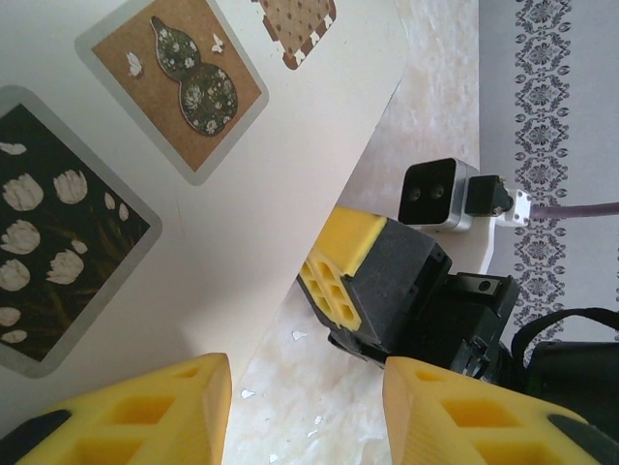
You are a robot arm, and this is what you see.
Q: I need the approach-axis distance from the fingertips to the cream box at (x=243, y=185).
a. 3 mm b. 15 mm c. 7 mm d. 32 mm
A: d
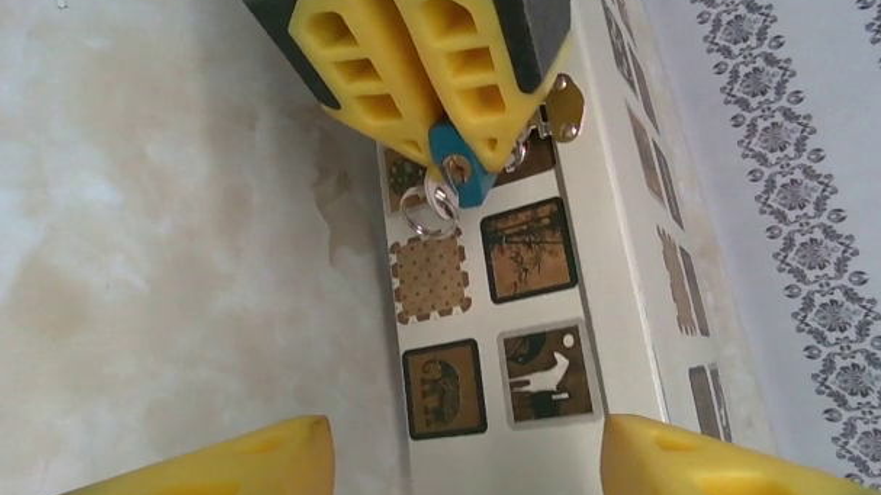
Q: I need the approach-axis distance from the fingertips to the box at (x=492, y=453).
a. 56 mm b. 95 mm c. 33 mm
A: a
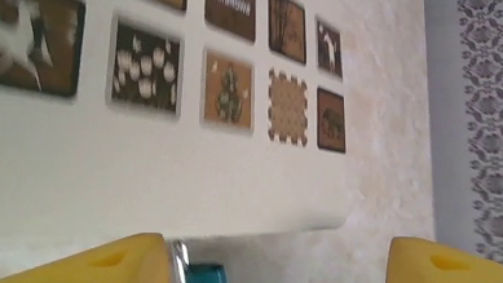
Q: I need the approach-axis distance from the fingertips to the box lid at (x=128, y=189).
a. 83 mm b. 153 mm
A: a
